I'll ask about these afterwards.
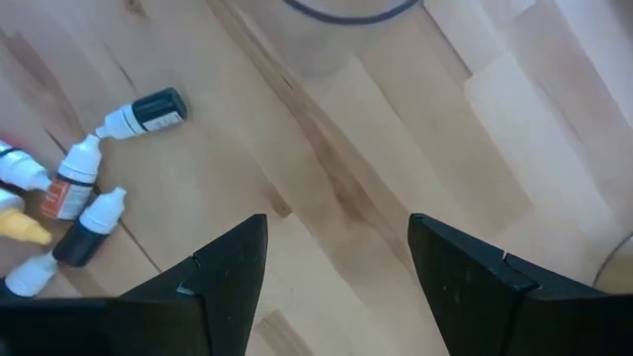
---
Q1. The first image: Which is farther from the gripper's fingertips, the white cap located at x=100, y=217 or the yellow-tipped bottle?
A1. yellow-tipped bottle

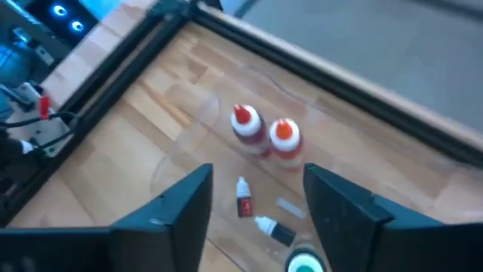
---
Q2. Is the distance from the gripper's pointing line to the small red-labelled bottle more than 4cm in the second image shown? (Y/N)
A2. N

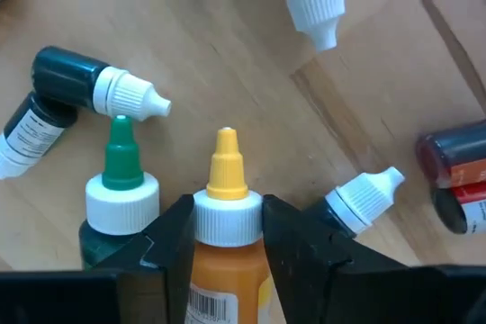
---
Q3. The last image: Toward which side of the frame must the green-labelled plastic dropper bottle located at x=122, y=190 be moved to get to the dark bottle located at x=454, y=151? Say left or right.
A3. right

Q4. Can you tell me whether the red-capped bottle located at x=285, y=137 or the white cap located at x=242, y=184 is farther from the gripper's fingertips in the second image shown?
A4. white cap

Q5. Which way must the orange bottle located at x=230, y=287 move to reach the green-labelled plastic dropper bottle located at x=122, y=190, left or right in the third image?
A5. left

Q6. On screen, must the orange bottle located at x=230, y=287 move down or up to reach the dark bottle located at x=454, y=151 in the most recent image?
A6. up

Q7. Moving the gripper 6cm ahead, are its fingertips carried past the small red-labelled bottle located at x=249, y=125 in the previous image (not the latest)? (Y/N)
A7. N

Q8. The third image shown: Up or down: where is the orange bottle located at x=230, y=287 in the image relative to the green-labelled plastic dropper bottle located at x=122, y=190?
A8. down

